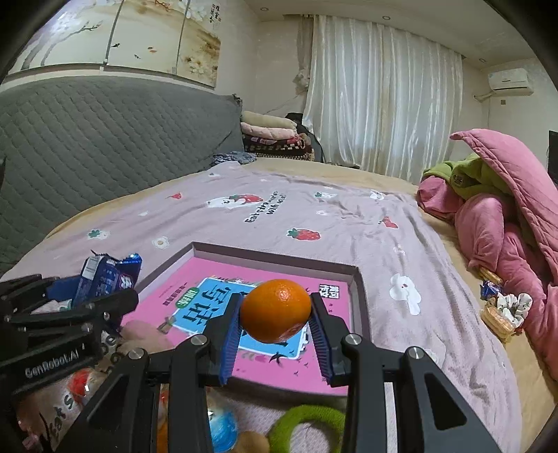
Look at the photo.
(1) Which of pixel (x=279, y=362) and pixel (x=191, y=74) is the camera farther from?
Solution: Pixel (x=191, y=74).
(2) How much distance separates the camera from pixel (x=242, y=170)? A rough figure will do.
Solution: 40 inches.
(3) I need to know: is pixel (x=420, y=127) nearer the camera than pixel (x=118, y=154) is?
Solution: Nope.
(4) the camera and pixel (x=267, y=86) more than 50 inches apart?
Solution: Yep.
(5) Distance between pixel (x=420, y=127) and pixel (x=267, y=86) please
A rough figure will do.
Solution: 81 inches.
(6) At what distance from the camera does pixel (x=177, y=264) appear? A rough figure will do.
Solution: 14 inches.
